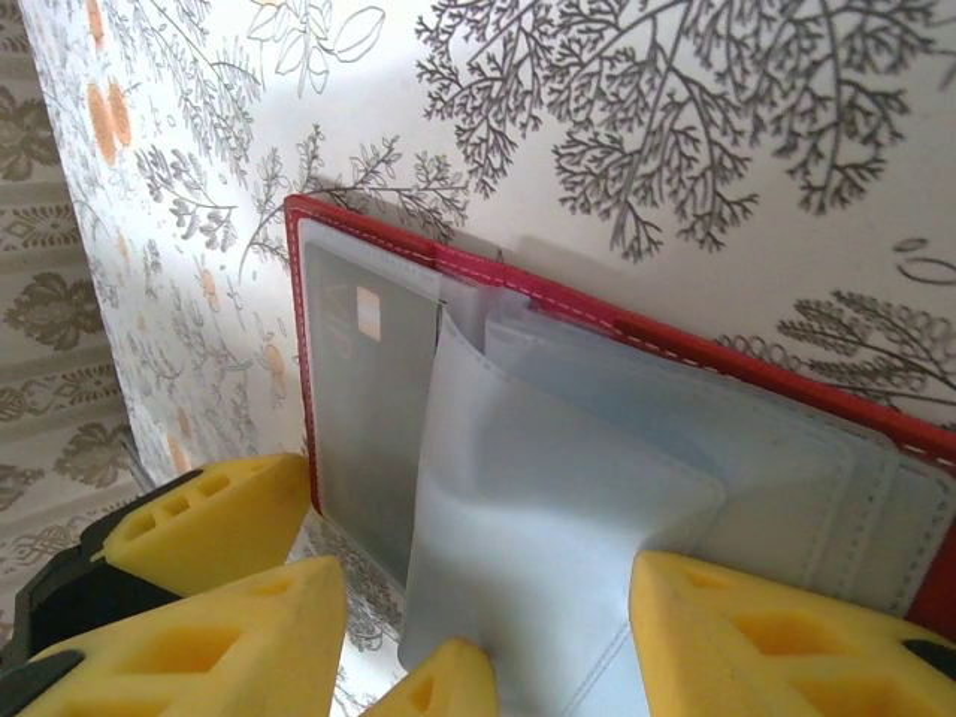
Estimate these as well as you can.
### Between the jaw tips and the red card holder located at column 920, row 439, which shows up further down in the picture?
the jaw tips

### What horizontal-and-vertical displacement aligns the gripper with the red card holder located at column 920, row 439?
right 4.8 centimetres, then up 3.6 centimetres

